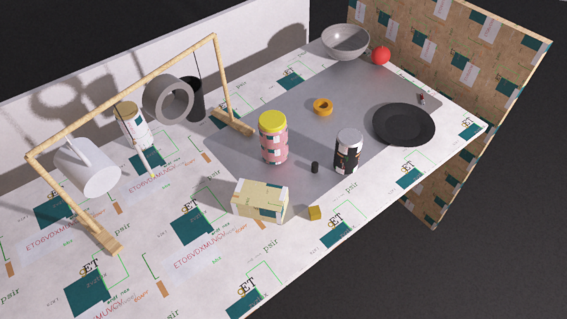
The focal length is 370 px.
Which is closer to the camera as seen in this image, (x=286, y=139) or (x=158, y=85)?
(x=158, y=85)

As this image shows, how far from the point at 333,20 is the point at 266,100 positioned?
185.4 cm

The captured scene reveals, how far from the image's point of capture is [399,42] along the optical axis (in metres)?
1.268

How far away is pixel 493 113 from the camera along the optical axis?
1.111 meters

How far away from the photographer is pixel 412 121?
1088mm

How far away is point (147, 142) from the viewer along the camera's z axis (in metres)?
1.049

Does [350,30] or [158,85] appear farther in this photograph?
[350,30]

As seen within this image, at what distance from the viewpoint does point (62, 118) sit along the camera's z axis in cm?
114.1

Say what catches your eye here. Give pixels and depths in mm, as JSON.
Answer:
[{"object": "pen", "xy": [143, 158], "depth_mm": 882}, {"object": "bowl", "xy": [345, 41], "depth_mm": 1326}, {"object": "cube", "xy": [314, 212], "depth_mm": 883}, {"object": "box", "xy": [260, 200], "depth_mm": 866}]

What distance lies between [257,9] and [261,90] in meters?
0.355

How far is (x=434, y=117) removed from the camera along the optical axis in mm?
1100

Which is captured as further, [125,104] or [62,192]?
[125,104]

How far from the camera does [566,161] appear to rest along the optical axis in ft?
6.183

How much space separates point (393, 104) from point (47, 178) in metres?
0.917

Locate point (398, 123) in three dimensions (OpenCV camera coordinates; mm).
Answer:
(341, -106, 1083)

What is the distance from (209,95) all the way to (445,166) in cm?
91.4

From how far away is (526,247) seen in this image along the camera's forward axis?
160.7cm

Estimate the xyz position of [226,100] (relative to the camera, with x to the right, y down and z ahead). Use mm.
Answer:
(-160, -166, 1035)
